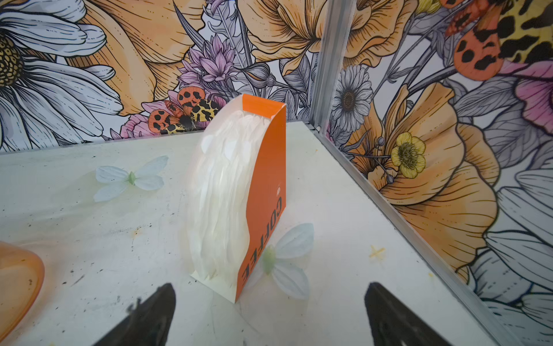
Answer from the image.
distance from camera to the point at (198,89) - 39.2 centimetres
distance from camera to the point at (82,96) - 34.3 centimetres
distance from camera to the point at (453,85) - 22.9 centimetres
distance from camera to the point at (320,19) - 37.9 centimetres
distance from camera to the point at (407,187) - 30.8 centimetres
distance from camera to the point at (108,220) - 24.0 centimetres
